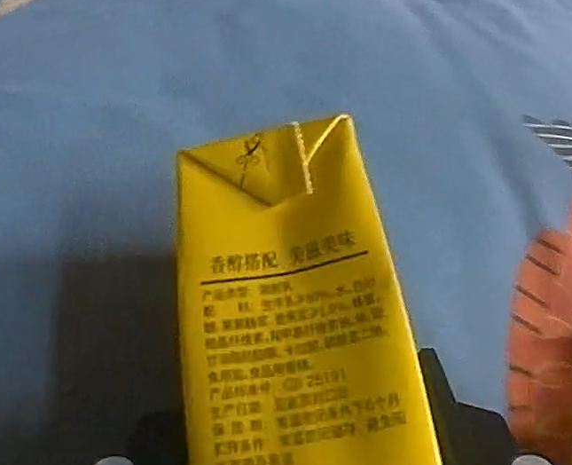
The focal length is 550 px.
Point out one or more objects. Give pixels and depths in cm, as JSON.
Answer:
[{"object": "yellow carton", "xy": [320, 439], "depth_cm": 7.8}]

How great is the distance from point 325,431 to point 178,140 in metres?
0.12

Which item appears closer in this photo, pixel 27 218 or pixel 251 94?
pixel 27 218

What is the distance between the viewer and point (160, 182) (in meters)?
0.17

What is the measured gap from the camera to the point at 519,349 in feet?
0.47

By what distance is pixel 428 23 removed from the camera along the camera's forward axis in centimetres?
24.5

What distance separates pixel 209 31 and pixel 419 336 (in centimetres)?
15.1

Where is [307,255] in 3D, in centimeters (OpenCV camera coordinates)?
(0.4, 0.4, 9.4)

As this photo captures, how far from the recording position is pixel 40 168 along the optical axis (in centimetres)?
16.2

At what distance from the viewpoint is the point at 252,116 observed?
0.617 ft

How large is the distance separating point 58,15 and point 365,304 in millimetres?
201

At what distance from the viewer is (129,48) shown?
0.20 metres

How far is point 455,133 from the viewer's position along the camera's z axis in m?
0.20

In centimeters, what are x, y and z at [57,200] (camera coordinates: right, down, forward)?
(-6.9, -0.9, 15.5)

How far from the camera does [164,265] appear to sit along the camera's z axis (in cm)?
14.7

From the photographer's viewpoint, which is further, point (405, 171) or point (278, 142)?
point (405, 171)

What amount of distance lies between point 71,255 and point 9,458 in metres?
0.06

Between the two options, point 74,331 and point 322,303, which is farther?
point 74,331
